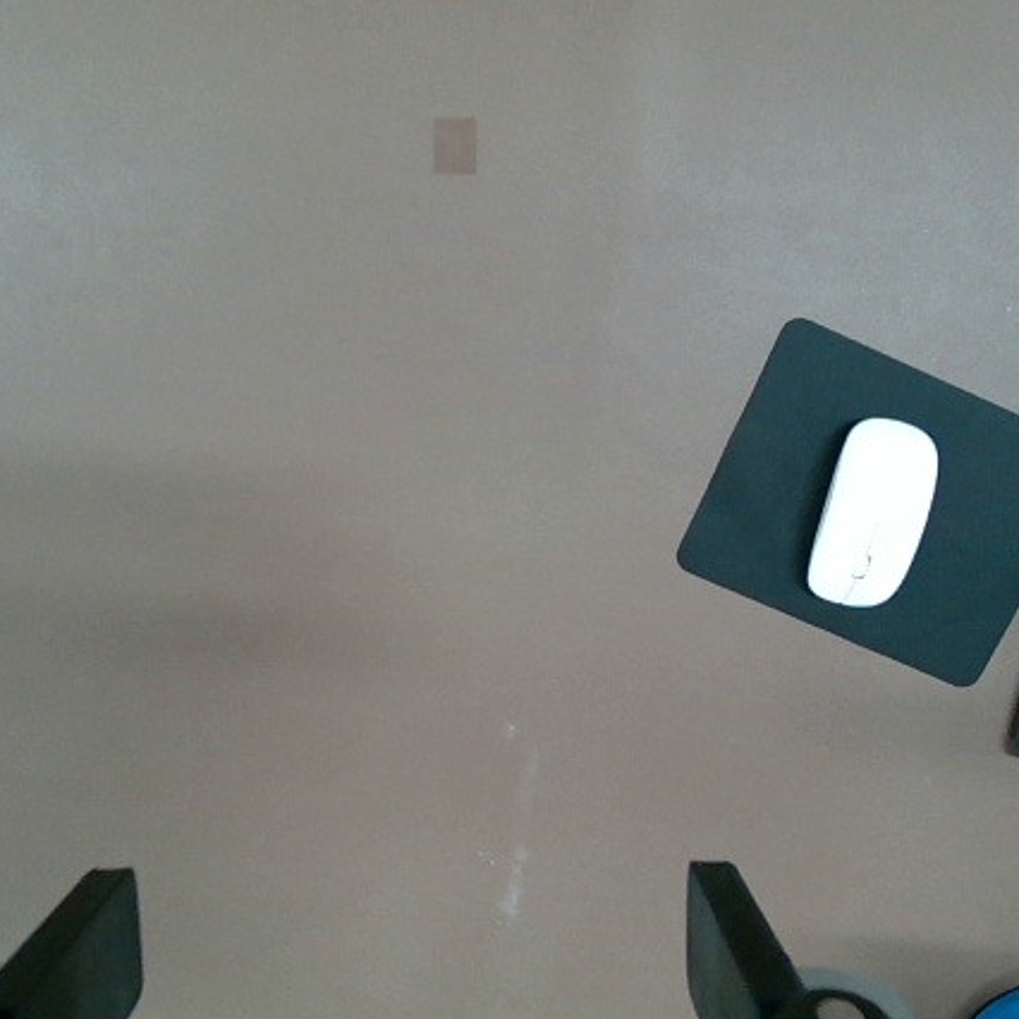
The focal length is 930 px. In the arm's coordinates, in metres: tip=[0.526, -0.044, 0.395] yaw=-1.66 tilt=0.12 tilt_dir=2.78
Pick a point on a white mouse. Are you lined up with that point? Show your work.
White mouse: pixel (881, 496)
Where the gripper would land: (481, 496)
Gap right in the picture ≈ 0.230 m
Gap up in the picture ≈ -0.001 m
Picture right, in the arm's axes = (cos(yaw), sin(yaw)) = (cos(-1.66), sin(-1.66)) = (-0.089, -0.996)
Picture up, in the arm's axes = (-sin(yaw), cos(yaw)) = (0.996, -0.089)
Move = gap right × picture right + gap up × picture up = 0.230 × (-0.089, -0.996) + (-0.001) × (0.996, -0.089) = (-0.021, -0.229) m
Target = tip + move = (0.526, -0.044) + (-0.021, -0.229) = (0.505, -0.273) m
Distance to move = √((-0.021)² + (-0.229)²) = 0.230 m
Lined up (within 0.02 m)? 0.230 ≥ 0.02, so no
